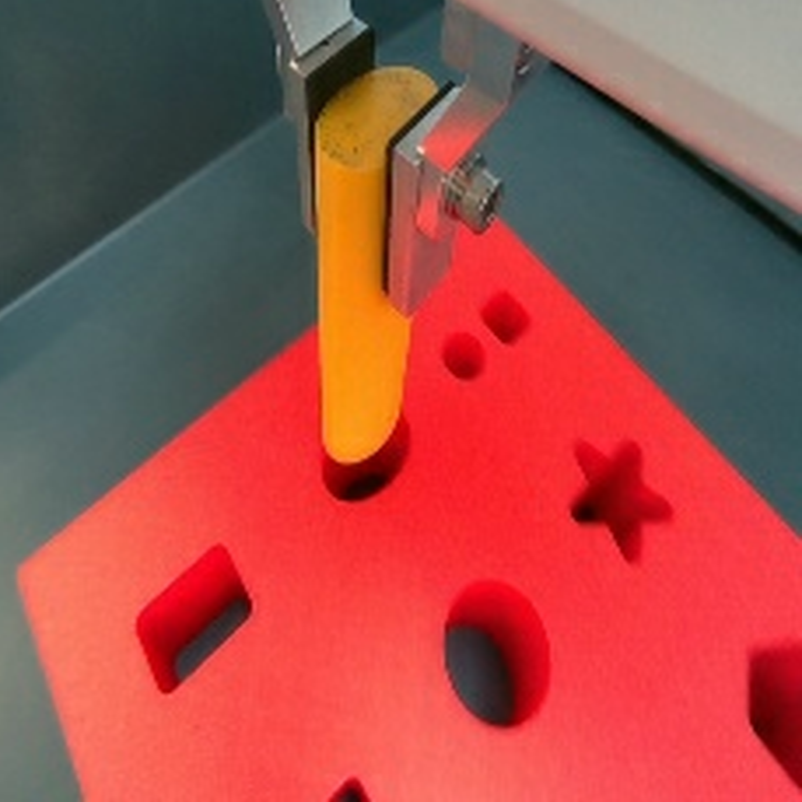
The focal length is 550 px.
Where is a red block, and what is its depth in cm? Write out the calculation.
Location: (639, 600)
Edge pixels: (82, 514), (775, 514)
Span in the image = 775 − 82 = 693 px
True span ≈ 25.4 cm
Depth = focal length × true span / span in the image = 550 × 25.4 / 693 = 20.2 cm
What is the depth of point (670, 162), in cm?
35.1
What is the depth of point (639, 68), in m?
0.064
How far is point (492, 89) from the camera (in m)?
0.103
